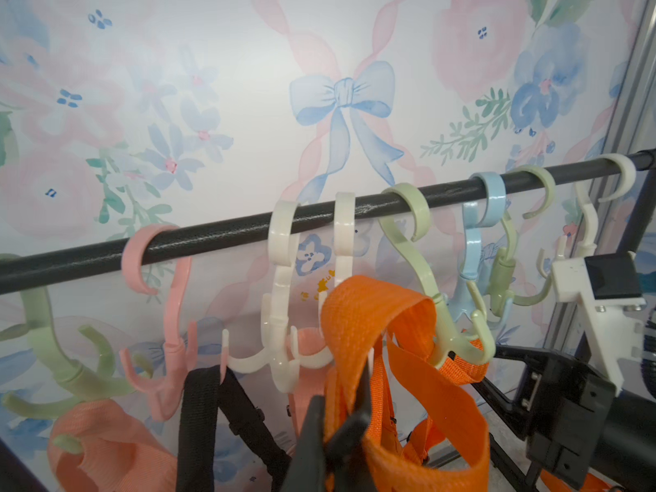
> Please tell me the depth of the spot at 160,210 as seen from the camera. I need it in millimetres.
Maybe 325 mm.
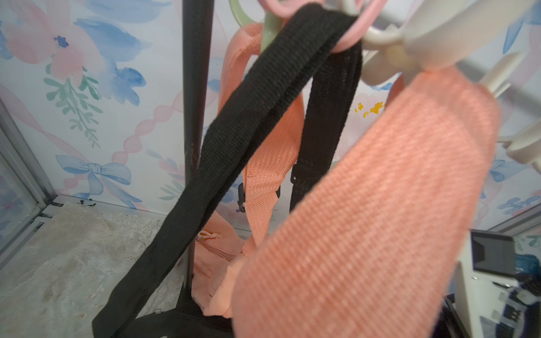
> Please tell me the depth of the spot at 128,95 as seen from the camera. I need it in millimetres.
Maybe 313 mm.
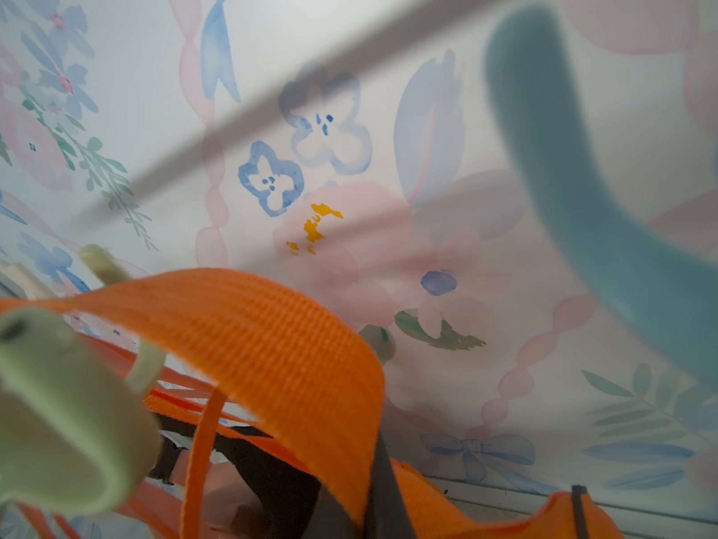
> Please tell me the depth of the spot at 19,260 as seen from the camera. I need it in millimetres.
Maybe 505 mm.
